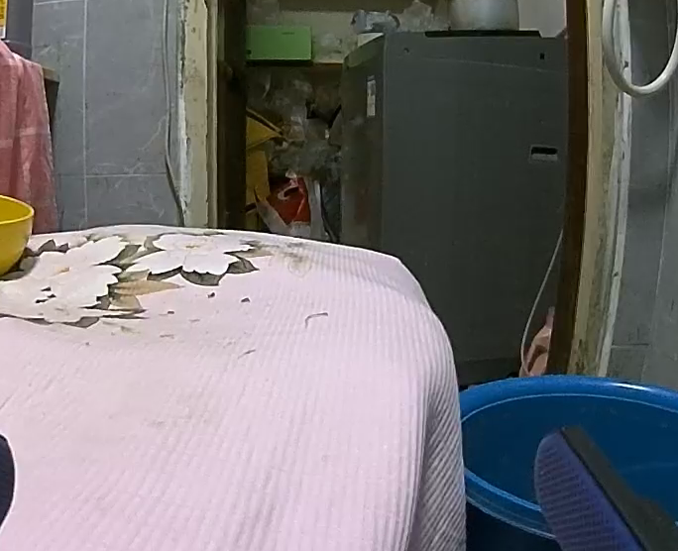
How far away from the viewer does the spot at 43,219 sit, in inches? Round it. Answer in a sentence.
From where the picture was taken, the spot at 43,219 is about 31 inches away.

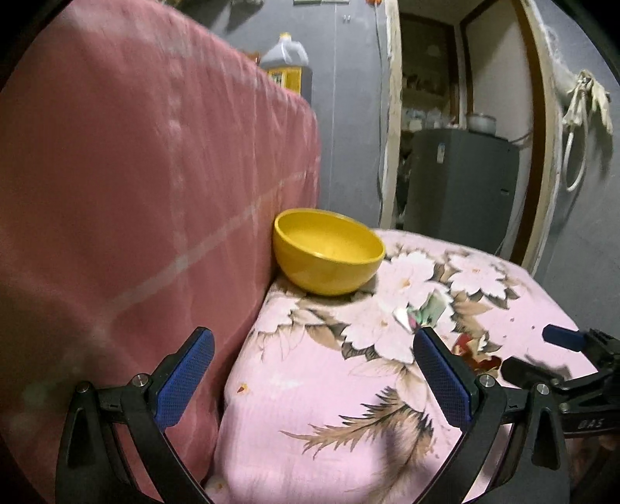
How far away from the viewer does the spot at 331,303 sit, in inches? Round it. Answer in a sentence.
From where the picture was taken, the spot at 331,303 is about 10 inches away.

